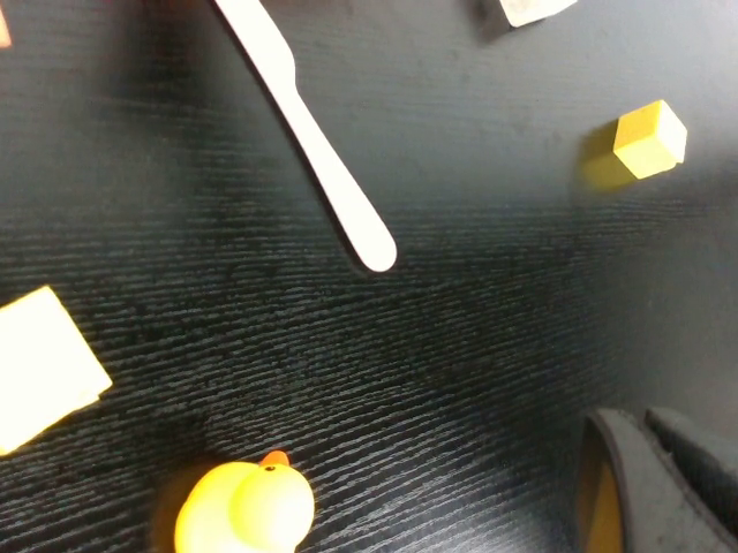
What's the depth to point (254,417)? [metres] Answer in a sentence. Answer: In camera coordinates, point (254,417) has a depth of 0.299 metres.
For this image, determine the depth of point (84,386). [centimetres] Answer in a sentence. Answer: From the viewpoint of this photo, point (84,386) is 22.4 centimetres away.
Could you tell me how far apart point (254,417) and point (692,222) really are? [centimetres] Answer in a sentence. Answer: The distance separating point (254,417) and point (692,222) is roughly 45.9 centimetres.
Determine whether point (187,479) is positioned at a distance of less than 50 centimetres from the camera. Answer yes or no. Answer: Yes.
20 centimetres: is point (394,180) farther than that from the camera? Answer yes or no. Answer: Yes.
